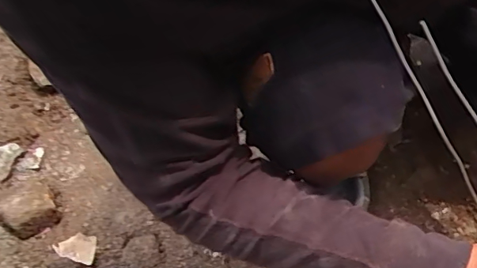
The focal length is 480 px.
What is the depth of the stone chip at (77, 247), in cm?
69.6
